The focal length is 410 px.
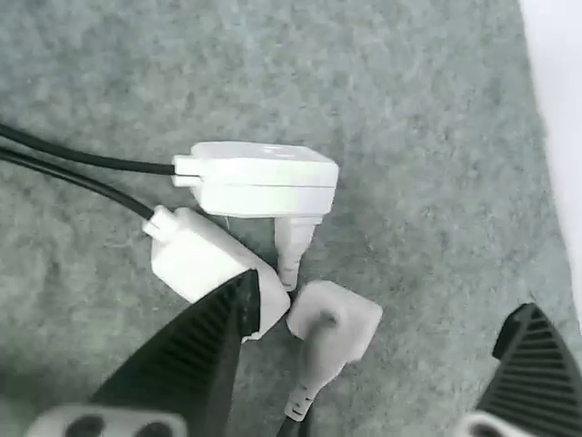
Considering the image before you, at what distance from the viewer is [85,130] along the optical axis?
0.452ft

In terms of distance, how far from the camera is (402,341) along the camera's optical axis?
0.724ft

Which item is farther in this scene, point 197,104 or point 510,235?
point 510,235

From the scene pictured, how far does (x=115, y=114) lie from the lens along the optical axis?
0.141 meters

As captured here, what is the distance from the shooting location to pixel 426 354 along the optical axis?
0.231m

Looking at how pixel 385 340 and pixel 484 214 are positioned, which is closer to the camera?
pixel 385 340

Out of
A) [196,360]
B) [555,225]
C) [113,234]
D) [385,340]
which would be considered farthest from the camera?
[555,225]

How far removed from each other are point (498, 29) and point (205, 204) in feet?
0.614

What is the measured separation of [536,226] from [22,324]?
0.274 m

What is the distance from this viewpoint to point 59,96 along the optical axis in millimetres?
133

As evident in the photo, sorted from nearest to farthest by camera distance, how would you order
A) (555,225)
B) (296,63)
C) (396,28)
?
(296,63) < (396,28) < (555,225)

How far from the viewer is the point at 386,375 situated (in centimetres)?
21.9

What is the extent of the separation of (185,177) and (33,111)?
0.052 meters

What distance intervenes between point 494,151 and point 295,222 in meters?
0.144

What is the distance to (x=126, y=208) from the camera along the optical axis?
13.7cm

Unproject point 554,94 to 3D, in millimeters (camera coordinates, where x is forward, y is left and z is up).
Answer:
(234, -145, 71)

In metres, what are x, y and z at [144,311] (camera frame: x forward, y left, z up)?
(0.155, 0.059, -0.035)

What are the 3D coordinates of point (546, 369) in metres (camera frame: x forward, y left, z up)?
(0.089, -0.053, -0.033)

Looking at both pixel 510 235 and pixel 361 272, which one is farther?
pixel 510 235

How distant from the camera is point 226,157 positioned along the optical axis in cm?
13.7

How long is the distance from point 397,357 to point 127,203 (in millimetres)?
160

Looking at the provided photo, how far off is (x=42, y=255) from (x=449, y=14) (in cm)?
20.6

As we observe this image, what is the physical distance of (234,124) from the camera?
6.32 inches
